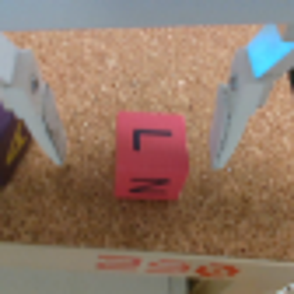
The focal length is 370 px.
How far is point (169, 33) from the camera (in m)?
0.275
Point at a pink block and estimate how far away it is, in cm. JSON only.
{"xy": [152, 159], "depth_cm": 17.6}
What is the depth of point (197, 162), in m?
0.219
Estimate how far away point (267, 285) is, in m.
0.234
